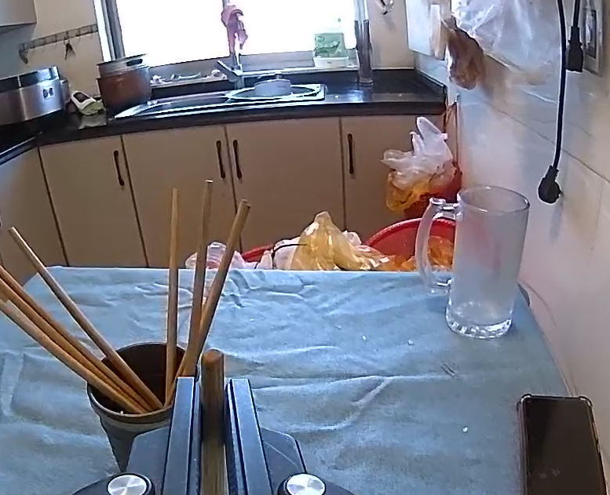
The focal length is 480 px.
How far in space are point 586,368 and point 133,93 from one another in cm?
182.8

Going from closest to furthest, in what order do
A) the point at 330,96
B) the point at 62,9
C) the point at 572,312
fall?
the point at 572,312 → the point at 330,96 → the point at 62,9

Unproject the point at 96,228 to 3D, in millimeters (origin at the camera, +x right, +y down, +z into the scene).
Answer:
(-779, -75, 1690)

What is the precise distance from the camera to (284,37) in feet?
6.437

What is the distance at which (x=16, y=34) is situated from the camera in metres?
1.849

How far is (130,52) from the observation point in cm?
202.5

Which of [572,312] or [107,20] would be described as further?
[107,20]

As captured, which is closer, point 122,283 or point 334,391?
point 334,391

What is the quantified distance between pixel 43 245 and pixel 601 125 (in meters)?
1.735

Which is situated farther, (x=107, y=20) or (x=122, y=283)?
(x=107, y=20)

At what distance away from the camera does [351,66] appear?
192.0cm

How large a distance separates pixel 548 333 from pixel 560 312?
0.186ft

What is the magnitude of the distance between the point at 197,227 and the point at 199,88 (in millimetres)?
675

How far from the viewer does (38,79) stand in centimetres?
149.5

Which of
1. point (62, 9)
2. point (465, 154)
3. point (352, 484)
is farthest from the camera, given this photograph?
point (62, 9)

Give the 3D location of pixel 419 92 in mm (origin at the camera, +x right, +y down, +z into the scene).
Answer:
(406, -520, 1559)

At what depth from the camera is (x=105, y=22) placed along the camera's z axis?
6.211ft

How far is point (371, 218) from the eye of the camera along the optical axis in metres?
1.600

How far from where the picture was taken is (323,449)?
14.99 inches

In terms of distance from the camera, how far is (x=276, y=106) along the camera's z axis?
4.793 ft

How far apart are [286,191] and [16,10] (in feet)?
4.837

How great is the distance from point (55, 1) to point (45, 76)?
2.020 ft

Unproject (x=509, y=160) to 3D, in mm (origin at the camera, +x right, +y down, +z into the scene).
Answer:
(419, -174, 902)
